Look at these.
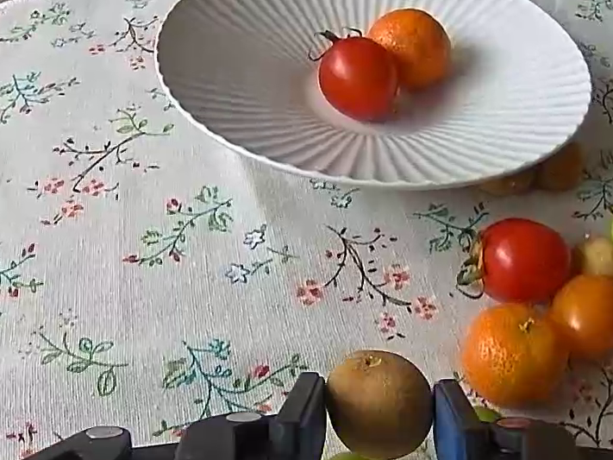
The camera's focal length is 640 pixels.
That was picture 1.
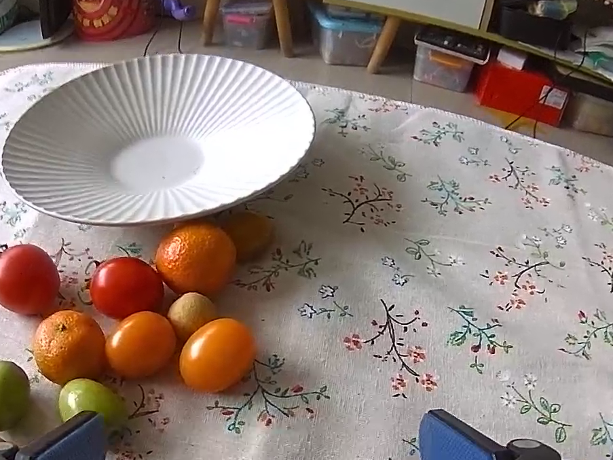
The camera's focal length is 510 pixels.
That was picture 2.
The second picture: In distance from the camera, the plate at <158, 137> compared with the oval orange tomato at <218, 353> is farther.
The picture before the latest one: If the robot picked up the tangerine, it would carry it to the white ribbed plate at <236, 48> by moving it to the left in the frame.
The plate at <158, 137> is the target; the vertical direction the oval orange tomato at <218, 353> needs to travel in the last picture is up.
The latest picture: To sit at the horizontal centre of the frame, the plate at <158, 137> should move right.
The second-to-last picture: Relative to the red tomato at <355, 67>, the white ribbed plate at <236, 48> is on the left in the image.
